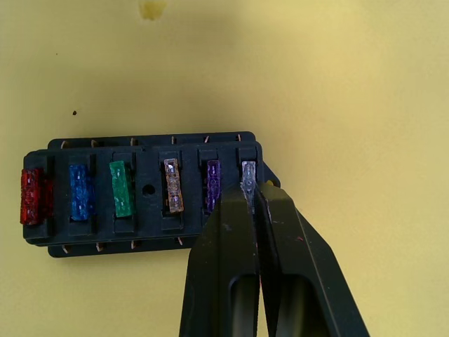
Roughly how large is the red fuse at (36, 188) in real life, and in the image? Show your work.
Physical span ~ 1.9 cm
Edges: (36, 168), (36, 224)
Span in pixels = 224 - 168 = 56 px
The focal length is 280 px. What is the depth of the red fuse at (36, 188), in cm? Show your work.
Distance from the camera = focal length * physical span / span in pixels = 280 * 1.9 / 56 = 9.5 cm
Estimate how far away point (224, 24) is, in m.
0.14
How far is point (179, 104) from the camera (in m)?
0.13
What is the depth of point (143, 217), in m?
0.10
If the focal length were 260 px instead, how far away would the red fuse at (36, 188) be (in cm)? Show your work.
Distance from the camera = focal length * physical span / span in pixels = 260 * 1.9 / 56 = 8.8 cm
